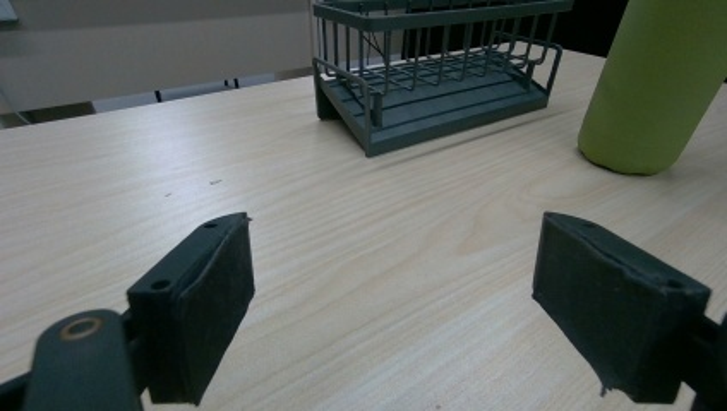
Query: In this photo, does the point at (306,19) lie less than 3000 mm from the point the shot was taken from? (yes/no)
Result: yes
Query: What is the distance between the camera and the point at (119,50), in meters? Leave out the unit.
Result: 1.292
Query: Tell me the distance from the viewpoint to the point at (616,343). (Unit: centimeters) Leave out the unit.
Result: 7.0
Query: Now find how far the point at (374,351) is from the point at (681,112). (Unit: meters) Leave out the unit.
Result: 0.260
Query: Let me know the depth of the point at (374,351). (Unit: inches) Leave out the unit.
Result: 6.3
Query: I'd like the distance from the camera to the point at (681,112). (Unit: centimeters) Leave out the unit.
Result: 24.9
